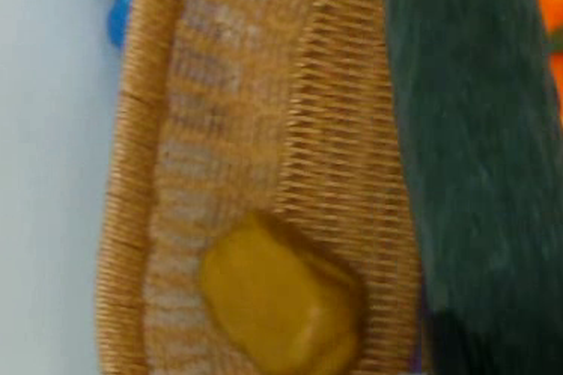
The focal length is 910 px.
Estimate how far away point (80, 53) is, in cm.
58.2
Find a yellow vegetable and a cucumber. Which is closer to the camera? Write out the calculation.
Yellow vegetable: pixel (288, 304), depth ≈ 38.9 cm
Cucumber: pixel (474, 95), depth ≈ 18.6 cm
Compare the depths: 18.6 < 38.9
Answer: cucumber
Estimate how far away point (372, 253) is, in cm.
42.5
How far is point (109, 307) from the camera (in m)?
0.412
